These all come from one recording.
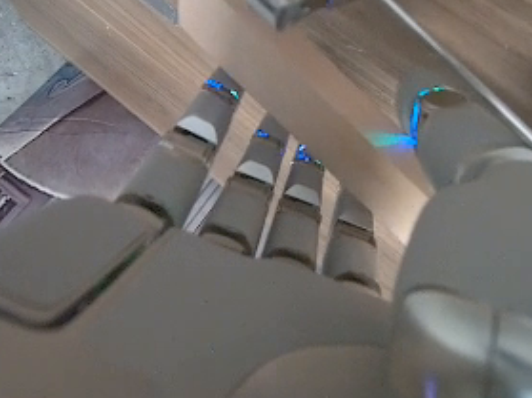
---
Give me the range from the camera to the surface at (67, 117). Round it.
~58cm
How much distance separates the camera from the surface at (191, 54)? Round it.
~34cm
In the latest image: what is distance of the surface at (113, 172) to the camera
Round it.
~56cm
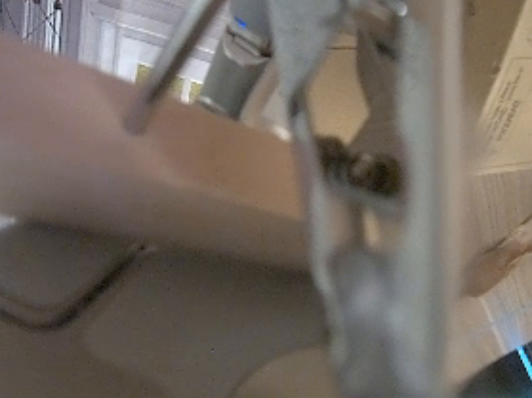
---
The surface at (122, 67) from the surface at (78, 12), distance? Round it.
~8cm
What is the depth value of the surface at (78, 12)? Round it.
~58cm
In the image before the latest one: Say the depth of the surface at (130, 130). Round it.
~58cm
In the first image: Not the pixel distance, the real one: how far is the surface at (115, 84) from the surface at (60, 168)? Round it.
~12cm
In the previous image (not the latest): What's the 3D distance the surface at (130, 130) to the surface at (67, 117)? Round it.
~8cm
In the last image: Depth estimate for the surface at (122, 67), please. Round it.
~61cm
